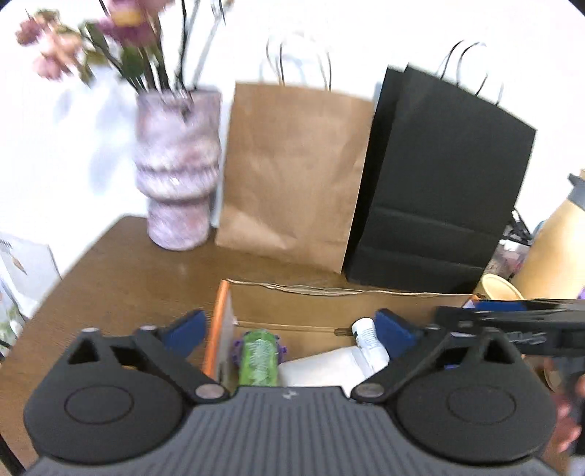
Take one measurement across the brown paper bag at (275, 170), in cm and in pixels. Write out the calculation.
Physical span ≈ 20.3 cm
Edges: (225, 161), (359, 186)
Span in pixels = √((359 - 225)² + (186 - 161)²) = 136 px
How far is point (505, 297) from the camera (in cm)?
33.2
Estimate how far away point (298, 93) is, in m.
0.334
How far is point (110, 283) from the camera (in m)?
0.316
